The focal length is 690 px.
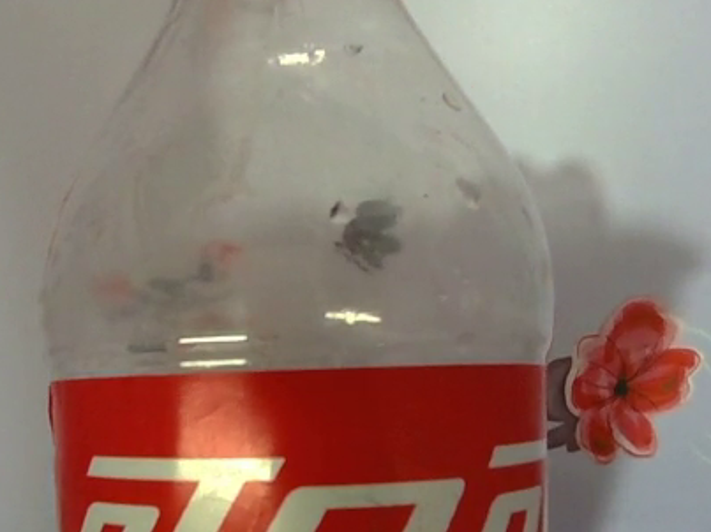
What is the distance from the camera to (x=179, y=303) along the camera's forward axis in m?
0.07

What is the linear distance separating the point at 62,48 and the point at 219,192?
0.30m

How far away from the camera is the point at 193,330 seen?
6.9 cm

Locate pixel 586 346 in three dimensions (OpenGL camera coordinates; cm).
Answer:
(13.1, -4.7, -40.7)

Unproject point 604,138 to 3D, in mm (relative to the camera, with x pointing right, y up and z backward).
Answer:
(119, 61, -350)

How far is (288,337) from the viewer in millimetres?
69

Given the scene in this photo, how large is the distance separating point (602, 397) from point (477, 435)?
38.6 centimetres

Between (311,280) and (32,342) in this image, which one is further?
(32,342)

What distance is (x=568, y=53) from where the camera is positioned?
0.33 m

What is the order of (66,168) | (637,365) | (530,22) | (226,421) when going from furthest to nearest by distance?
1. (637,365)
2. (66,168)
3. (530,22)
4. (226,421)

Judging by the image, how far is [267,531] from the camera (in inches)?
2.31

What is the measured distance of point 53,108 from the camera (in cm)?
34.7

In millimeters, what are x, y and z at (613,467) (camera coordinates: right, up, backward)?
(164, -130, -450)

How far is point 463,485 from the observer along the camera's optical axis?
0.07 metres

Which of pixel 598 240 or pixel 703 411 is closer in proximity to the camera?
pixel 598 240

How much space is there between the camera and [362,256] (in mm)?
75

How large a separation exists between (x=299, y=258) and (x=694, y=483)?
462mm

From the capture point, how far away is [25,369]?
42.7 centimetres

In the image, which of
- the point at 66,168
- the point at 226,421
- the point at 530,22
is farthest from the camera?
the point at 66,168

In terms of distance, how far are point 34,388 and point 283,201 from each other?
1.381ft

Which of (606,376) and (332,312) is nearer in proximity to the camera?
(332,312)

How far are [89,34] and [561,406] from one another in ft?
1.10
